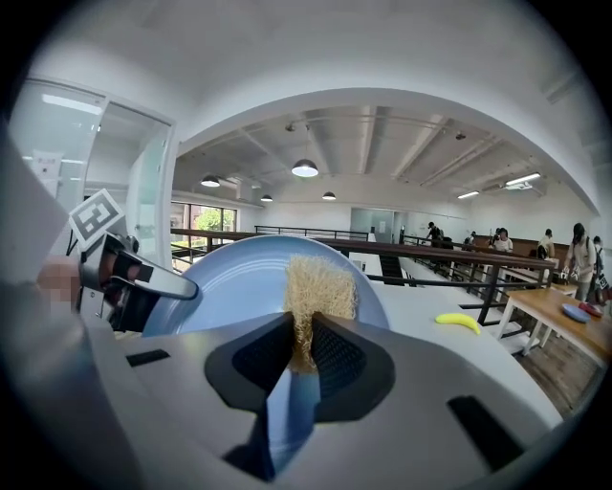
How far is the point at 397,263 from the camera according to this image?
17.902 ft

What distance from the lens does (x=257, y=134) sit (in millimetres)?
3372

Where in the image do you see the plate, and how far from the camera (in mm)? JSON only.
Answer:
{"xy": [240, 287], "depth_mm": 187}

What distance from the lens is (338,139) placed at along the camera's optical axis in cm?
372.9

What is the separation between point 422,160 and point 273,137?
4816mm

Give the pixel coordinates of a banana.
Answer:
(456, 321)

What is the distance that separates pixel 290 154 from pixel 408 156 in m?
4.030

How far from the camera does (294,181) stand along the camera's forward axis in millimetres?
6474

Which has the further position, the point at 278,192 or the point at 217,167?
the point at 278,192

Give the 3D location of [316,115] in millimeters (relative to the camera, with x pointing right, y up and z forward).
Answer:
(255, 2975, 2700)

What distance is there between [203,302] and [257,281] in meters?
0.084

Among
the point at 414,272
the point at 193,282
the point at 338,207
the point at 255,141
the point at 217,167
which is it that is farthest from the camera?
the point at 338,207

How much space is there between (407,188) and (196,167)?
8520 millimetres

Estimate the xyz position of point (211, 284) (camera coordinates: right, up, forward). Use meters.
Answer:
(-0.130, -0.057, 0.178)

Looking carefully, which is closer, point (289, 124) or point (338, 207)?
point (289, 124)

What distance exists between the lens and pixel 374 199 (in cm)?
588.4

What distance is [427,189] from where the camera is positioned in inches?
200.94

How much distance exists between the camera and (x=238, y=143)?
12.077 feet

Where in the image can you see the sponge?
(320, 287)

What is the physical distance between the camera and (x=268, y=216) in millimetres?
6942
